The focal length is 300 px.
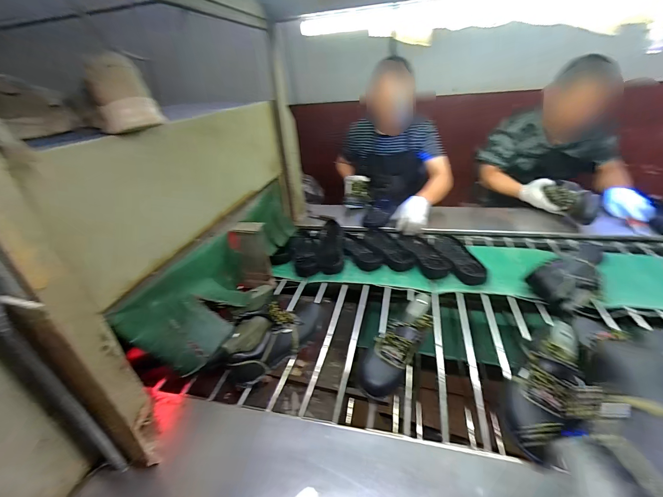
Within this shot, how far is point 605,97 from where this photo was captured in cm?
110.5

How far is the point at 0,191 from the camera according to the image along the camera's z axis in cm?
37.3

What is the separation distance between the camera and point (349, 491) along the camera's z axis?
1.553 feet

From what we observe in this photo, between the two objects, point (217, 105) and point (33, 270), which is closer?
point (33, 270)

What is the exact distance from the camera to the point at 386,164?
1451 mm

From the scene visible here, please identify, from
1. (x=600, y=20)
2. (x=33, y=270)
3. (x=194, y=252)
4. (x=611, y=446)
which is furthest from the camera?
(x=600, y=20)

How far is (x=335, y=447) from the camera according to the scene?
1.684 feet

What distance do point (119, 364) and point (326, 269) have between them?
0.62 m

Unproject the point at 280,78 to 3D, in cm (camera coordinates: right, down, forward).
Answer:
(-18.5, -62.1, 108.6)

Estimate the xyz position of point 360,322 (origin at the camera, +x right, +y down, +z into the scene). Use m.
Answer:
(0.079, 0.204, 0.822)

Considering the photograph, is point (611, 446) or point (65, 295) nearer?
point (611, 446)

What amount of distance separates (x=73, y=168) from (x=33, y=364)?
11.34 inches

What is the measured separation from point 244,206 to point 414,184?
0.89 m

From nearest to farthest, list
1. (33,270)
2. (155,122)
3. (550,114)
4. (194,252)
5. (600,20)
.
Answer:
1. (33,270)
2. (155,122)
3. (194,252)
4. (600,20)
5. (550,114)

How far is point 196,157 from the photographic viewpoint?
0.72 meters

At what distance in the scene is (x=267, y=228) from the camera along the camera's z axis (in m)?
1.07

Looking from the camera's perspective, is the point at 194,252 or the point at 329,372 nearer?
the point at 194,252

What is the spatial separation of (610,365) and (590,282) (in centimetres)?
51.0

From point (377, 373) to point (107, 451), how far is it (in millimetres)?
477

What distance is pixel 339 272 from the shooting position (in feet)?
3.32

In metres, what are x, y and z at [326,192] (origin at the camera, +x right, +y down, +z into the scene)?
(-0.030, -0.313, 1.661)

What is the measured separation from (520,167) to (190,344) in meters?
1.50

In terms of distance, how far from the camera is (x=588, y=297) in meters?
0.80
